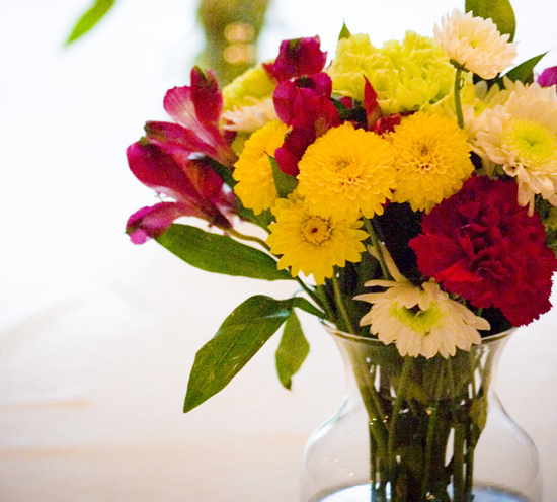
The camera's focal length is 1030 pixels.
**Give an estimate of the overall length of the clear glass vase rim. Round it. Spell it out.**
Ten centimetres

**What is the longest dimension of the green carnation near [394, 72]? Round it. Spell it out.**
Six centimetres

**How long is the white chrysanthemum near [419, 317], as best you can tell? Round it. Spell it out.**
Six centimetres

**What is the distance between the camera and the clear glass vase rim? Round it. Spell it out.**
Fifty-three centimetres

